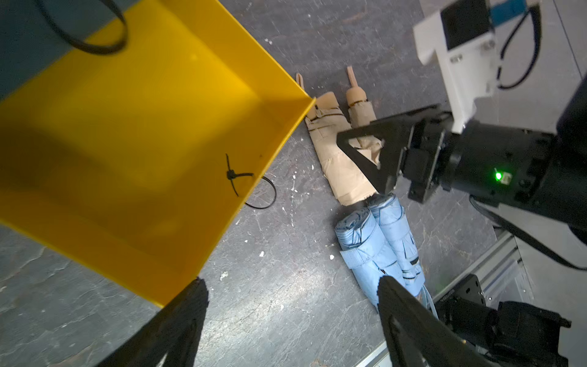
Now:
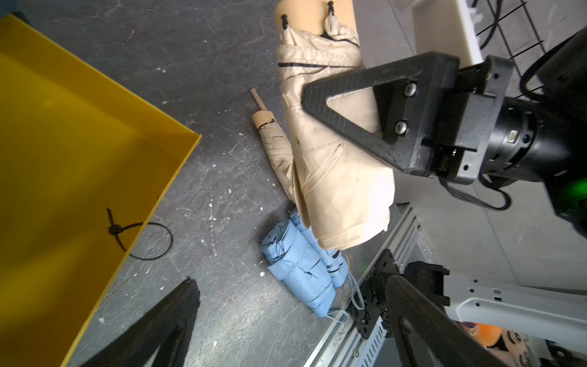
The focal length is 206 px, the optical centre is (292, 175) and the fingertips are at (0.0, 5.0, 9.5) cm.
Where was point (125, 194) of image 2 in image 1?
[237, 146]
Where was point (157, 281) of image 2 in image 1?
[243, 233]
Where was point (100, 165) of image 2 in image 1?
[222, 118]
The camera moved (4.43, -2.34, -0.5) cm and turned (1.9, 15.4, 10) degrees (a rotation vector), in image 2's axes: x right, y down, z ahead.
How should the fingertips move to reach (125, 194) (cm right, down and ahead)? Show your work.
Match in image 1: (237, 146)
Lens distortion: small
Without the rotation = (237, 146) rotated by (-1.9, -15.4, -10) degrees = (168, 166)
Disparity in x = 168 - 125 = 43 px
Pixels from centre = 168 - 292 = -124 px
Depth = (focal length * move right - pixels from centre * move ahead) / disparity = (206 * 4.43 - (-124) * (-0.5)) / 43 = (912.58 - 62) / 43 = 850.58 / 43 = 19.8 cm
Right of the camera ~ -16.2 cm
Down from the camera ~ 1.7 cm
From the fingertips = (right, down, depth) - fingertips = (-16.2, 1.7, 19.8) - (0.0, 5.0, 9.5) = (-16.2, -3.3, 10.3) cm
Between the fingers? no
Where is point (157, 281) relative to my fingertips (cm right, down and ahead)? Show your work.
Match in image 1: (243, 233)
Lens distortion: small
Without the rotation = (243, 233) rotated by (-1.9, -15.4, -10) degrees = (192, 261)
Disparity in x = 192 - 157 = 35 px
Pixels from centre = 192 - 292 = -100 px
Depth = (focal length * move right - pixels from centre * move ahead) / disparity = (206 * 4.43 - (-100) * (-0.5)) / 35 = (912.58 - 50) / 35 = 862.58 / 35 = 24.6 cm
Right of the camera ~ -16.2 cm
Down from the camera ~ 11.9 cm
From the fingertips = (right, down, depth) - fingertips = (-16.2, 11.9, 24.6) - (0.0, 5.0, 9.5) = (-16.2, 6.9, 15.1) cm
Between the fingers? no
